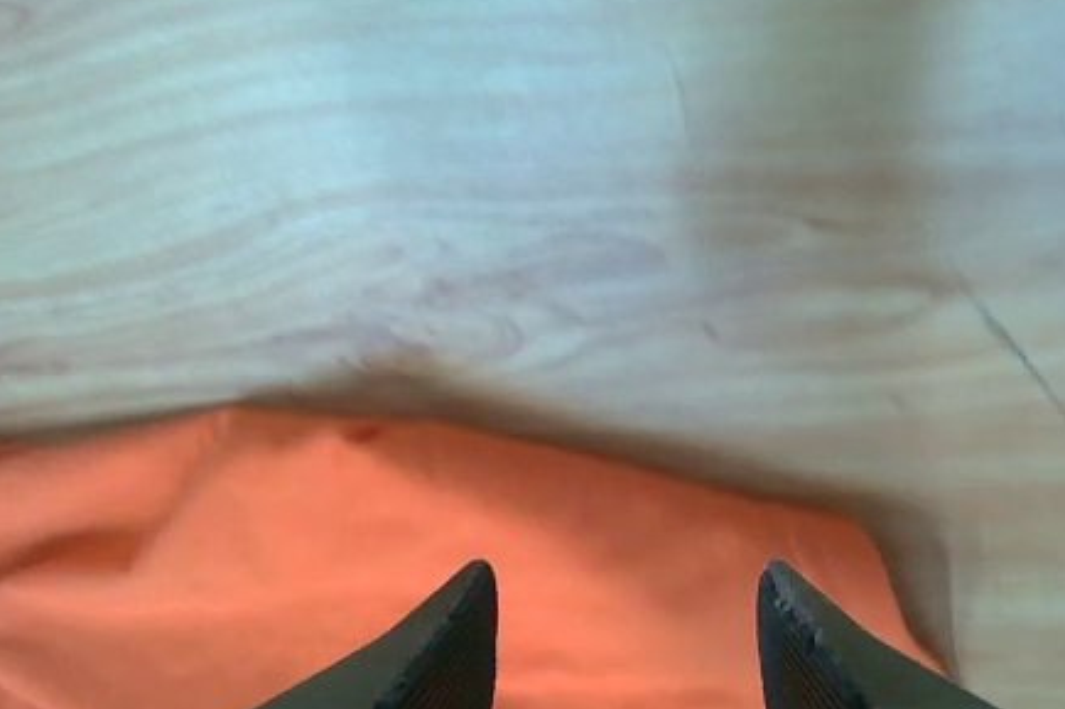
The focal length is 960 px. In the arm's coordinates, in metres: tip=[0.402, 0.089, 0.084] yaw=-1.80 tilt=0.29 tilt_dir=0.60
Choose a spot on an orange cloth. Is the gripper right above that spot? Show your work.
Orange cloth: at (82, 602)
Where the gripper would land: (696, 359)
Error right in the image ≈ -0.173 m
Error up in the image ≈ -0.095 m
Image right, in the arm's axes = (cos(yaw), sin(yaw)) = (cos(-1.80), sin(-1.80)) = (-0.227, -0.974)
Image up, in the arm's axes = (-sin(yaw), cos(yaw)) = (0.974, -0.227)
Move = error right * image right + error up * image up = -0.173 * (-0.227, -0.974) + (-0.095) * (0.974, -0.227) = (-0.053, 0.190) m
Target = tip + move = (0.402, 0.089) + (-0.053, 0.190) = (0.349, 0.279) m
Distance to move = sqrt((-0.053)^2 + 0.190^2) = 0.197 m
Lined up (within 0.02 m)? 0.197 >= 0.02, so no
